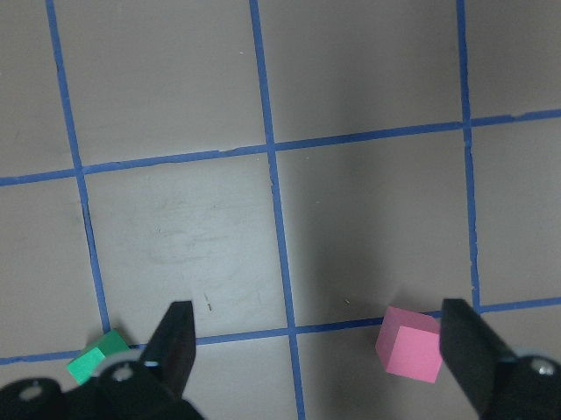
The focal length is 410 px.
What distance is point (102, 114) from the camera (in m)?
0.49

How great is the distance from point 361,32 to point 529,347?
453 millimetres

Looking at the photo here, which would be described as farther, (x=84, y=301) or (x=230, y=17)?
(x=84, y=301)

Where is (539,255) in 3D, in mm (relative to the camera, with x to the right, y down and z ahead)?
(318, 59, 516)

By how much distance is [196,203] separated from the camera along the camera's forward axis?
0.51m

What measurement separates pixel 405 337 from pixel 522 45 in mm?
370

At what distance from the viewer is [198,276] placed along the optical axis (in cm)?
52.1

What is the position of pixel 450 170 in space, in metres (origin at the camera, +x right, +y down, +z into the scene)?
(0.200, -0.047, 0.501)

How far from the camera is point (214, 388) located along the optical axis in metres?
0.54

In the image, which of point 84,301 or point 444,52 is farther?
point 84,301

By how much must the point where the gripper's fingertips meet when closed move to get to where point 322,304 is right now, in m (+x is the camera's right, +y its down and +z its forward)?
(0.033, 0.085, 0.366)

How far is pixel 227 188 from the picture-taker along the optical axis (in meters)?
0.51

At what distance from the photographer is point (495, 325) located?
0.53 metres

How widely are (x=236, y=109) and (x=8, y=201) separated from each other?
0.31 metres

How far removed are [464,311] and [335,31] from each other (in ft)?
1.40

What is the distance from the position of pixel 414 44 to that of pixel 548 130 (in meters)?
0.20

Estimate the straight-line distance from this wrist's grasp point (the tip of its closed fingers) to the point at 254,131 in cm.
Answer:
36.6

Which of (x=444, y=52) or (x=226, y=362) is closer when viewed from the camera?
(x=444, y=52)

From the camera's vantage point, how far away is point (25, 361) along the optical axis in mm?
536

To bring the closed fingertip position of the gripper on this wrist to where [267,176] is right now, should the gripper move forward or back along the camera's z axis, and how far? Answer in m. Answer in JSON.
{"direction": "forward", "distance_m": 0.344}

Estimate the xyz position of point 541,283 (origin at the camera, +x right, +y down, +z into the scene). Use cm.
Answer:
(32.3, 9.5, 52.0)

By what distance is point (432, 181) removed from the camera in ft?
1.65

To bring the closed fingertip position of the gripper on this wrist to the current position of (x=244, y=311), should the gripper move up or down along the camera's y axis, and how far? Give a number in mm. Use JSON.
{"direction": "down", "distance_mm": 94}

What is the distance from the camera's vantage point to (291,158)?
0.50 metres

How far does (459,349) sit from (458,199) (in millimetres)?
414
